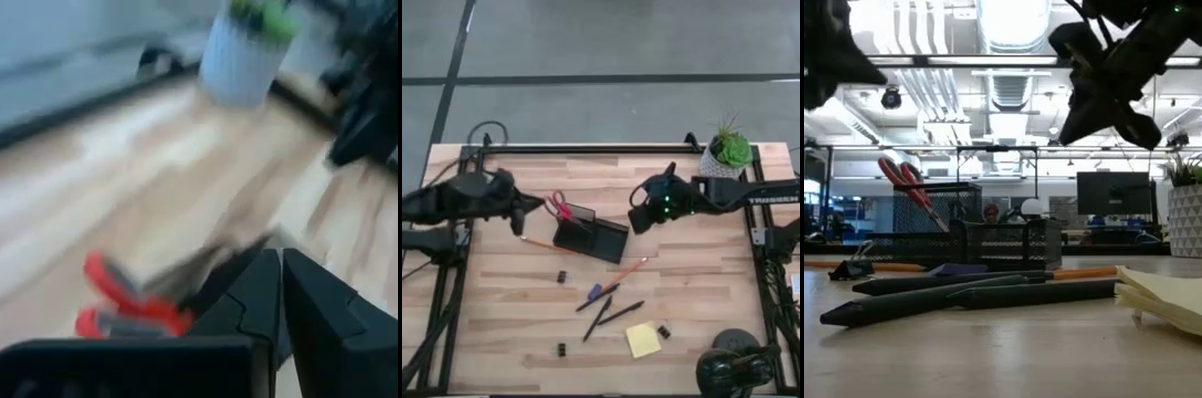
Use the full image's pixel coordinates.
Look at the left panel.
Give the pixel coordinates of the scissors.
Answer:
(124,301)

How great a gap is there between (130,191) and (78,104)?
155 mm

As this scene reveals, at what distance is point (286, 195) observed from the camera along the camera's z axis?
1.740 ft

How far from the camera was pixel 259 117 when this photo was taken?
26.41 inches

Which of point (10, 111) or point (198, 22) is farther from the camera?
point (198, 22)

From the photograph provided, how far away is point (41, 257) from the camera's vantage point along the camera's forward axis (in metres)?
0.36

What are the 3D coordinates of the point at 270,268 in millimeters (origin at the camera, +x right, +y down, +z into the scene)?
(18, 17, 87)

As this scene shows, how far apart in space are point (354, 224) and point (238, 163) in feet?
0.67

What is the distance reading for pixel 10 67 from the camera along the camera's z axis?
6.422ft

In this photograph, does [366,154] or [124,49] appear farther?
[124,49]

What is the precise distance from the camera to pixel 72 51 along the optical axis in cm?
225.2

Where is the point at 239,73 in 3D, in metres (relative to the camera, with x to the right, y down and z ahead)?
(0.068, -0.207, 0.588)

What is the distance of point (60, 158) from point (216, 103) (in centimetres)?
29.9

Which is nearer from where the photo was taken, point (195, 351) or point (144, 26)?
point (195, 351)

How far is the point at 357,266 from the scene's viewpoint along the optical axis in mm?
465

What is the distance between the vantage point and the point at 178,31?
2.98 m

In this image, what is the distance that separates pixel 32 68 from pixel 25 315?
6.590 feet

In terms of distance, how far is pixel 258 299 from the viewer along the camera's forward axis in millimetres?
71
